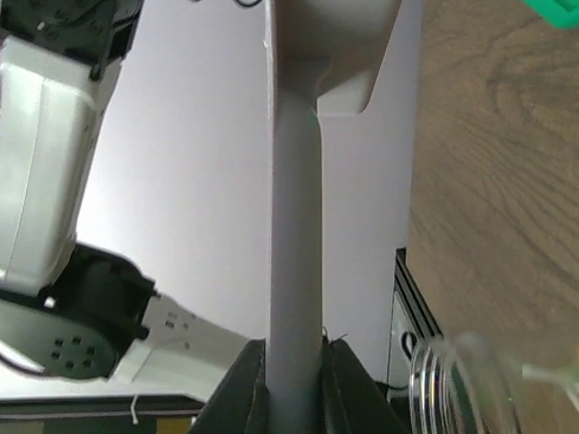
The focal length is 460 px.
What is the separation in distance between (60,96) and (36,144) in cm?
3.9

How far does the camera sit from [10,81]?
26.9 centimetres

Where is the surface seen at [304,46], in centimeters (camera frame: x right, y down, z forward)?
(0.3, -3.2, 8.6)

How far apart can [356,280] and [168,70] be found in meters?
0.433

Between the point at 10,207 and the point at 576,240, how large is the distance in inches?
14.27

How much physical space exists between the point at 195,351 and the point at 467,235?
0.271 m

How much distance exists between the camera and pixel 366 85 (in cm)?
10.0

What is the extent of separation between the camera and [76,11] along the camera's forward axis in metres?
0.245

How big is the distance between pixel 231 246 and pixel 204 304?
119 mm

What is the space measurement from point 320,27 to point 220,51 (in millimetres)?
571

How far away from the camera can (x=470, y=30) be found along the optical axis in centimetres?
40.9

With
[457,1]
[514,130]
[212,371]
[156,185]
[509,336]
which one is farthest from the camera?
[156,185]

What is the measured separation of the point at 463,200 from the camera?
445 mm

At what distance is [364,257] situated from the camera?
742 millimetres

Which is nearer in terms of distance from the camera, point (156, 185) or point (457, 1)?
point (457, 1)

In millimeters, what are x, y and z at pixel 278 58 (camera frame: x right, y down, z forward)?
(-2, -30, 87)

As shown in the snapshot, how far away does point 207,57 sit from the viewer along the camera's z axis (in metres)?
0.614

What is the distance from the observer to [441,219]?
51.6cm

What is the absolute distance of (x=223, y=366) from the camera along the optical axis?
1.307 ft

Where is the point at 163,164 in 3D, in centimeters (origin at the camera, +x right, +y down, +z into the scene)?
(-18.3, -7.6, 67.2)

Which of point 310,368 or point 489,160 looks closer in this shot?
point 310,368

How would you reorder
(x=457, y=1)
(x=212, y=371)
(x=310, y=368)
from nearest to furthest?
(x=310, y=368) → (x=212, y=371) → (x=457, y=1)

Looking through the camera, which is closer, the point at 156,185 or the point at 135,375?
the point at 135,375
